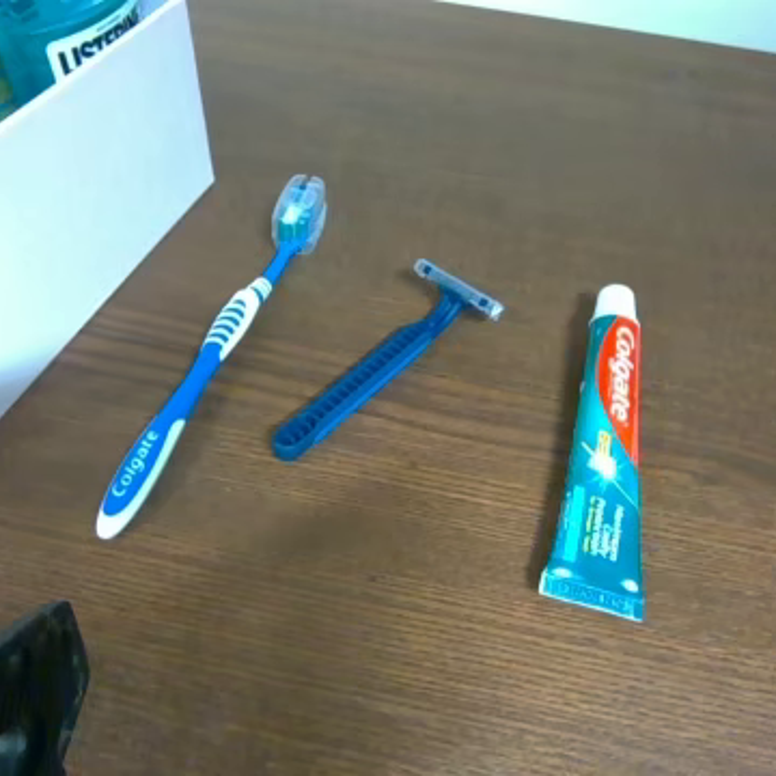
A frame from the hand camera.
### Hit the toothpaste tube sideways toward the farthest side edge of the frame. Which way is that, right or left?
Left.

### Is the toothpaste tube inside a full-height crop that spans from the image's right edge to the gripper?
Yes.

